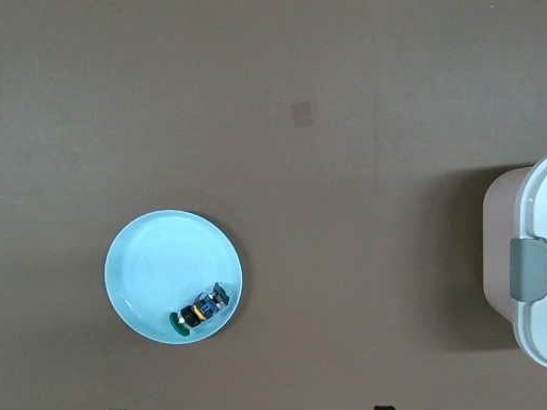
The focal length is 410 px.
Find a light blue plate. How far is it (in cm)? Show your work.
Location: (169, 255)
Opposite edges: (105, 276), (241, 276)
Size in pixels = 241 - 105 = 136 px
Physical size ≈ 18.1 cm
Depth = focal length · physical size / size in pixels = 410 · 18.1 / 136 = 54.6 cm
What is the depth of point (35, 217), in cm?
55.9
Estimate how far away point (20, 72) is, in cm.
52.6
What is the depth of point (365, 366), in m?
0.59
